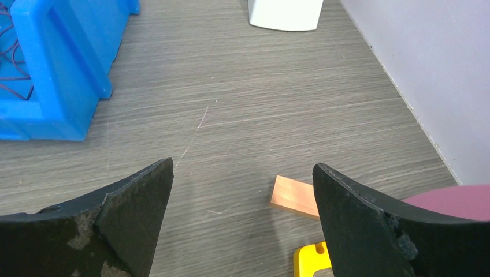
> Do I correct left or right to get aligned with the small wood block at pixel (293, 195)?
Right, judging by the image.
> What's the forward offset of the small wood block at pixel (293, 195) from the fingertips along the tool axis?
Estimated 15 millimetres.
